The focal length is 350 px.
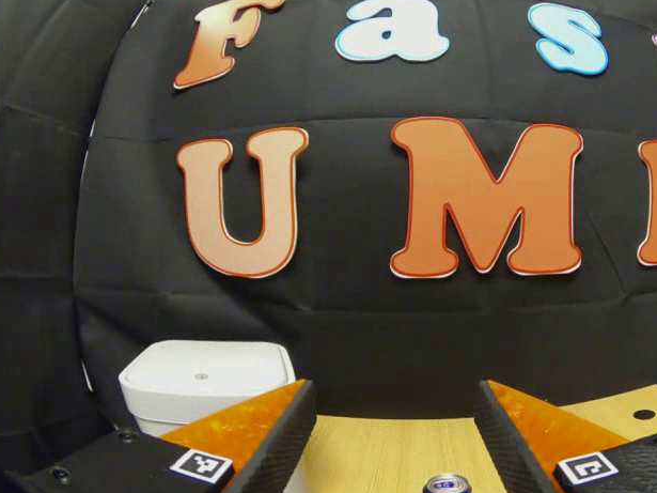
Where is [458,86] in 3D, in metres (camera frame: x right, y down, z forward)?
(0.252, -0.371, 0.586)

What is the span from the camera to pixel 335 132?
0.640 m

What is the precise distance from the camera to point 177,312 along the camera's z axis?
0.768 m

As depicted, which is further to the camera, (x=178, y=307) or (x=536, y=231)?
(x=178, y=307)

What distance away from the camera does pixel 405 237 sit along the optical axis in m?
0.625

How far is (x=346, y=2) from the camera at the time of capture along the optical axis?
25.68 inches

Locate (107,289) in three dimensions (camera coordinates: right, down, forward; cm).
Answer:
(-58.4, 13.1, 75.2)

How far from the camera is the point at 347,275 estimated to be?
658 mm

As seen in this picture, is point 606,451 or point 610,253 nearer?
point 606,451

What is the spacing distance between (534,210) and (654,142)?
39.4 cm

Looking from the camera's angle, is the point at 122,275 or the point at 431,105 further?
the point at 122,275

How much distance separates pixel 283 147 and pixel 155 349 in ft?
1.596

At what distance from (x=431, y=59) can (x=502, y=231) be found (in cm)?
43.8

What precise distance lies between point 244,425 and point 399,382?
648 mm

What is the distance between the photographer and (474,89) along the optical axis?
1.900 ft

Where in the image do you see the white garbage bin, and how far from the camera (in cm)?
(204, 382), 37.9 cm

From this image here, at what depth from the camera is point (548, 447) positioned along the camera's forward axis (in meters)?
0.073

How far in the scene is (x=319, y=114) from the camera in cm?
65.6
